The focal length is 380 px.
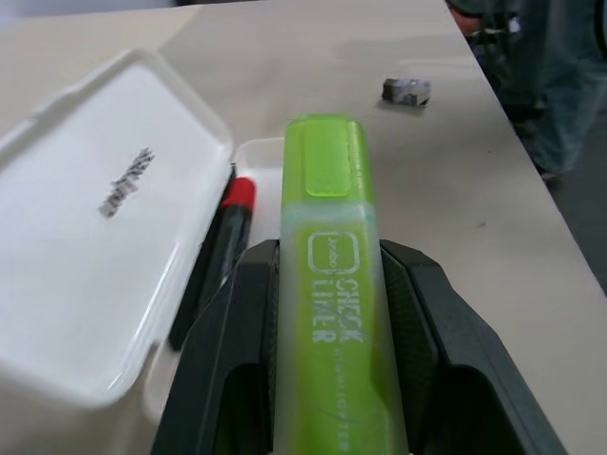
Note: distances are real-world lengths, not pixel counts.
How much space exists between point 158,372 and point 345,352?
95 mm

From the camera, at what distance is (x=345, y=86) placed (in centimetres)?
36.2

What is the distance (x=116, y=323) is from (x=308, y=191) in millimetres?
106

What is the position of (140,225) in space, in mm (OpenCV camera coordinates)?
(-78, -1, 180)

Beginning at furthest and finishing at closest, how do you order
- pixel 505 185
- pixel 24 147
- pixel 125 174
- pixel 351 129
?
pixel 505 185, pixel 125 174, pixel 24 147, pixel 351 129

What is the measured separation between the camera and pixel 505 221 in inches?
8.31

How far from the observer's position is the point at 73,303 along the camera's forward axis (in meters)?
0.14

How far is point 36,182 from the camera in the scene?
0.14m

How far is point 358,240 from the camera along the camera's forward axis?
85mm

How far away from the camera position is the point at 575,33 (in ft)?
3.11

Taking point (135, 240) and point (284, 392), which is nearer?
point (284, 392)

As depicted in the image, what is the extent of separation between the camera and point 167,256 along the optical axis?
7.38 inches

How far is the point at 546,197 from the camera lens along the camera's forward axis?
0.22 metres

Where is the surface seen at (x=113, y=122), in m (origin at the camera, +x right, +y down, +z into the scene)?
(-0.096, -0.053, 0.187)

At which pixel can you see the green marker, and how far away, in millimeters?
(331, 284), 78 millimeters

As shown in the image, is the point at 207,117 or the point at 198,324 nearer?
the point at 198,324

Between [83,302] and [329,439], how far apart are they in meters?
0.12

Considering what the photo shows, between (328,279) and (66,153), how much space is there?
140 millimetres
